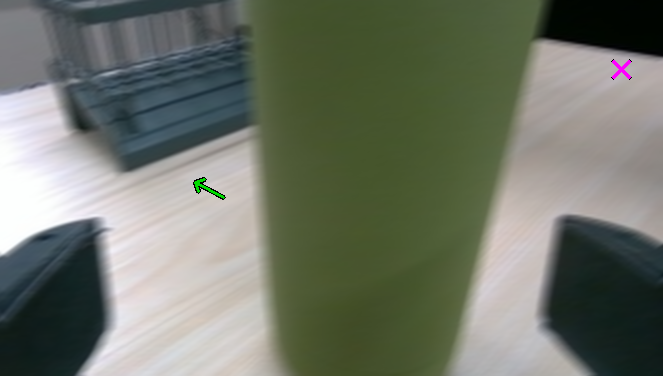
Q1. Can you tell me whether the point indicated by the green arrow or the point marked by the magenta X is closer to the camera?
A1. The point indicated by the green arrow

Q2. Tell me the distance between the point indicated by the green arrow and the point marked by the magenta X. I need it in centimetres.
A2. 44.2cm

